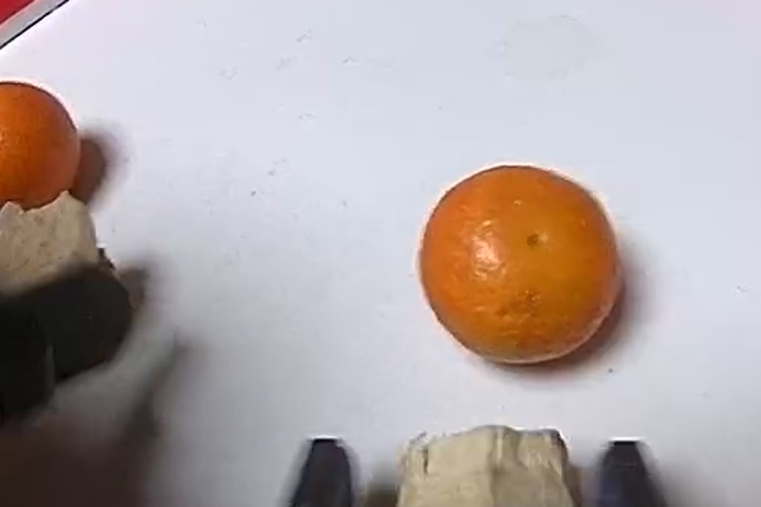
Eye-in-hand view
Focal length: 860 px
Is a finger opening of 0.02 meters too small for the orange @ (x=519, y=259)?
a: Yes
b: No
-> a: Yes
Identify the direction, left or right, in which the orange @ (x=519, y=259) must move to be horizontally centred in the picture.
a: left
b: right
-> a: left
